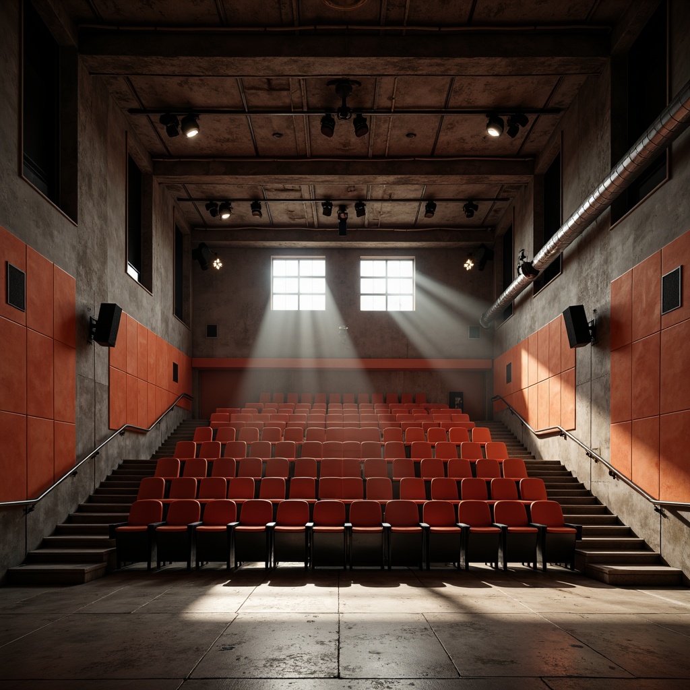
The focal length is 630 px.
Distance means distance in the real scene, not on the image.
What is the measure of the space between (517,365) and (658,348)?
19.6 ft

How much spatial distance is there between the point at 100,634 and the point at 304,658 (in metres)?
1.53

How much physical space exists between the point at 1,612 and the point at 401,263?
41.9 ft

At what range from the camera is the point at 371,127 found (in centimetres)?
1051

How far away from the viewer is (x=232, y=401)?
15.7 m

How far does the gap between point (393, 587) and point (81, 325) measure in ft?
17.3

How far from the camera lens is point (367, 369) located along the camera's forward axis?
15.7 m

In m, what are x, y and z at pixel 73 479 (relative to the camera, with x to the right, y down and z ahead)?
(-3.44, 1.70, 7.96)

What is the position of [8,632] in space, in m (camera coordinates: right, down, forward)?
(-2.33, 1.99, 4.36)

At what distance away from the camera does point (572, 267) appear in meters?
9.71

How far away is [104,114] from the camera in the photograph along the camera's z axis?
30.4ft

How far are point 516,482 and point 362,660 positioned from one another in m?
5.27

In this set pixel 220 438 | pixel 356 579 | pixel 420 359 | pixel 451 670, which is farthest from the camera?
pixel 420 359

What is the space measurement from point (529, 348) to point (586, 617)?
7555mm

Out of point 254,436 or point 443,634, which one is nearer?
point 443,634

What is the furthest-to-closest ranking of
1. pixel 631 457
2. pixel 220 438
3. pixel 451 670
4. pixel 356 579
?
pixel 220 438 → pixel 631 457 → pixel 356 579 → pixel 451 670

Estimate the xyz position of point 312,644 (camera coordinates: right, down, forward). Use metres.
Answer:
(-0.21, 1.91, 4.03)

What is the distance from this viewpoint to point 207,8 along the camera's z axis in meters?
7.80

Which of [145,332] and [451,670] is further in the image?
[145,332]

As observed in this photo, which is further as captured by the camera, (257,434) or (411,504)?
(257,434)

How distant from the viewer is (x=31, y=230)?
275 inches

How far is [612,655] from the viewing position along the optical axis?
3.86 m

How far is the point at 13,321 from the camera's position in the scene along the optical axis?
655 centimetres
